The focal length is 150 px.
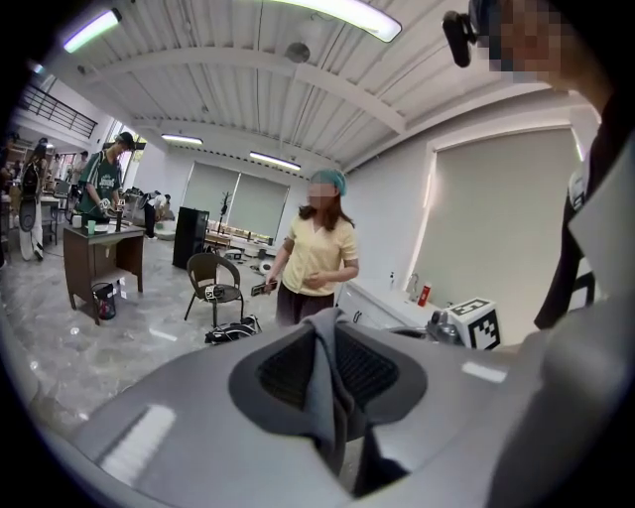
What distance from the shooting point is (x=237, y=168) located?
12.072 feet

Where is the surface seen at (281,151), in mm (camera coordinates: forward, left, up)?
(2823, 841, 2204)

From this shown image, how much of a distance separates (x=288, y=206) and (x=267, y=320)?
11.568 feet

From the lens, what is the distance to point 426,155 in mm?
1359

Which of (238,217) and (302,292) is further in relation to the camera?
(238,217)

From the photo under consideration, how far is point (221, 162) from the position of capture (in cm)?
352.6

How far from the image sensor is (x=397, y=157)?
5.990 ft

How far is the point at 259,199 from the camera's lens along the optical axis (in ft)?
13.40

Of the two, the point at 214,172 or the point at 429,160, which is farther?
the point at 214,172

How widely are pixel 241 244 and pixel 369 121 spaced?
14.189ft

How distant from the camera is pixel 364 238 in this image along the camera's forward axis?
2.24 m

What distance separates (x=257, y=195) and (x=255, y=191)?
13.3 centimetres

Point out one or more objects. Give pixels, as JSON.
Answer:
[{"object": "wooden counter", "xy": [99, 253]}, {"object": "person", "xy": [101, 184]}, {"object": "ribbed ceiling", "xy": [248, 89]}]

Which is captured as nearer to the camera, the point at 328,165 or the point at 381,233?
the point at 381,233

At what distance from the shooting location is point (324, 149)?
2734 millimetres

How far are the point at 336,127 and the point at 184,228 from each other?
3.01 metres

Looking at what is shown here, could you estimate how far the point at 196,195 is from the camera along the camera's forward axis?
3.49m

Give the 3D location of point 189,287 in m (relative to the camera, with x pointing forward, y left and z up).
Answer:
(1.650, 1.821, -0.487)
